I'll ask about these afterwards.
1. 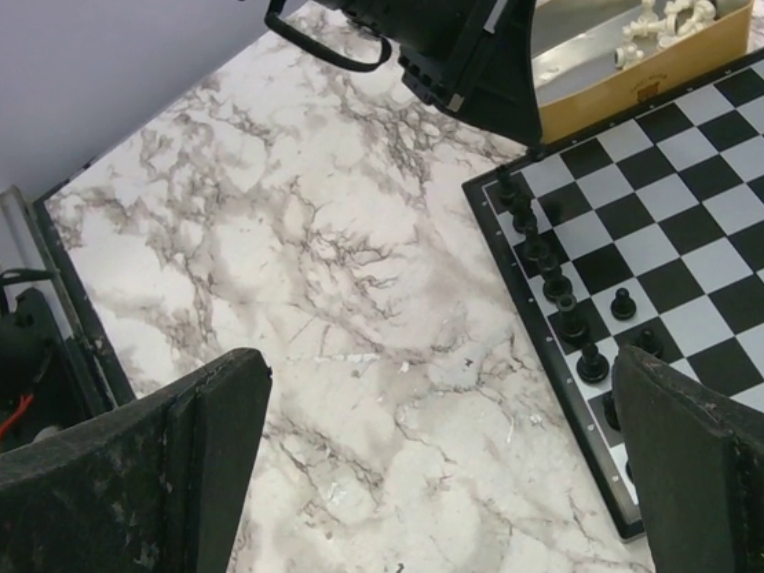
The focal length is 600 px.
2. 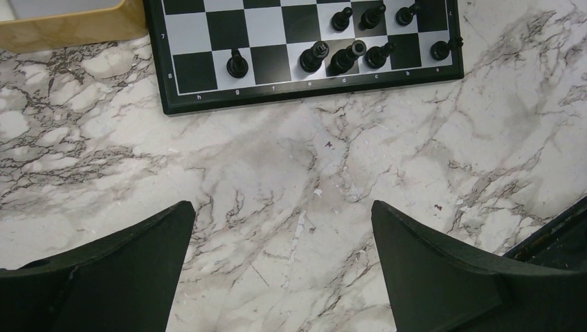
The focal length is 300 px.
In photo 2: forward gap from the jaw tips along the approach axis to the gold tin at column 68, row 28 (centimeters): 13
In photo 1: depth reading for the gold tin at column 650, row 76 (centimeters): 45
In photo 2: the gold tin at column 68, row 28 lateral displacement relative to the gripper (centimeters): left by 15
